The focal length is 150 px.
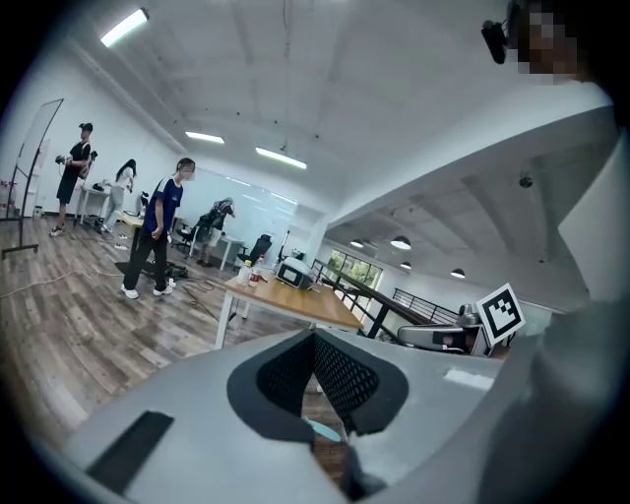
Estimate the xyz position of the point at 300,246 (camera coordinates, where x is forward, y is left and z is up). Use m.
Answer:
(7.076, 0.690, 0.359)

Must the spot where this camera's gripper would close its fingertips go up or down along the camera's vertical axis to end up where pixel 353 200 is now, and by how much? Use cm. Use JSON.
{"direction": "up", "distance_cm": 117.4}

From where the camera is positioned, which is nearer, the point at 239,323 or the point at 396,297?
the point at 239,323

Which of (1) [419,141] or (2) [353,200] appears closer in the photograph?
(1) [419,141]

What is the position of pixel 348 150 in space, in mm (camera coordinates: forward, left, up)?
(3077, -805, 2482)

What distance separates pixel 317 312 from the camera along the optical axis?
1003mm

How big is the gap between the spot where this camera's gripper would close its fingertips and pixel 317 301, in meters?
1.179

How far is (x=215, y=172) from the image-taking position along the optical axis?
3.829 meters

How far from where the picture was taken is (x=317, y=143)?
319.5 centimetres

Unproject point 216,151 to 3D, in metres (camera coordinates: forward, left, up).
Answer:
(3.734, 3.218, 3.356)

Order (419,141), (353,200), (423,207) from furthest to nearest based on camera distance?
(423,207) > (353,200) > (419,141)

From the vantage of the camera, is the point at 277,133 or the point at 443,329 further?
the point at 277,133

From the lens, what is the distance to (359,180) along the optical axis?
9.982 ft

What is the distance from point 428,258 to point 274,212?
7467 mm

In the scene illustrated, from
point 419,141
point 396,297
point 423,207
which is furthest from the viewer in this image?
point 396,297

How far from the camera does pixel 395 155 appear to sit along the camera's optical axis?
176.9 centimetres

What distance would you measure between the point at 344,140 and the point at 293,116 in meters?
1.238

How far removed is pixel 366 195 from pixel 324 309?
2048 millimetres

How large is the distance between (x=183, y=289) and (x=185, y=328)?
85.7cm

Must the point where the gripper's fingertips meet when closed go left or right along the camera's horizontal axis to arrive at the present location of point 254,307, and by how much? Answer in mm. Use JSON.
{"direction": "left", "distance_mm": 975}

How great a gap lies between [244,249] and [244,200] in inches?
61.14

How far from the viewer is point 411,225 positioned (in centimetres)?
504.6

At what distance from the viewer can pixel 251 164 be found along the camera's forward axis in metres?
3.981

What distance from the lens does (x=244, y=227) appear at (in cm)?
407.6

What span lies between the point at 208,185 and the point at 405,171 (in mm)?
5108

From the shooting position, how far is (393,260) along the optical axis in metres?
7.233

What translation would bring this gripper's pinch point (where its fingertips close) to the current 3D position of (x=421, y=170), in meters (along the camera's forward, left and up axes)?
(1.040, -1.026, 0.863)
